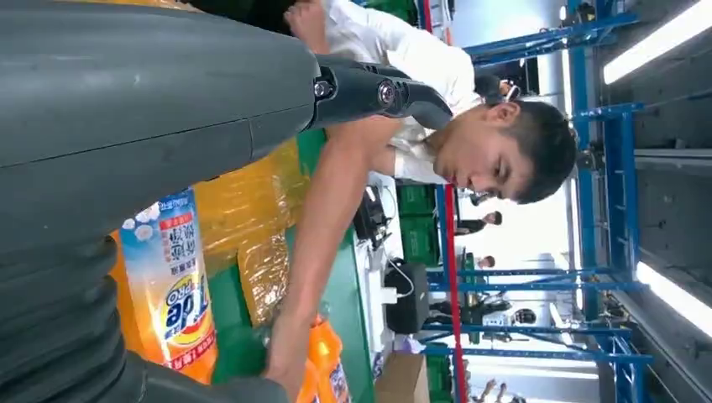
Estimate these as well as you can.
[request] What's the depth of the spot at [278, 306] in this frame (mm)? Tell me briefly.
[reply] The range from the camera to the spot at [278, 306] is 560 mm.
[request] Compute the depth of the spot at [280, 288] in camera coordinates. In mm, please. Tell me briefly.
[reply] The range from the camera to the spot at [280, 288] is 573 mm.
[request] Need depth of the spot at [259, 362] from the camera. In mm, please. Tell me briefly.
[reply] The camera is separated from the spot at [259, 362] by 515 mm.
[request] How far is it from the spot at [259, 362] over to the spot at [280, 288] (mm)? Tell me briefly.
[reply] Going straight from the spot at [259, 362] to the spot at [280, 288] covers 111 mm.
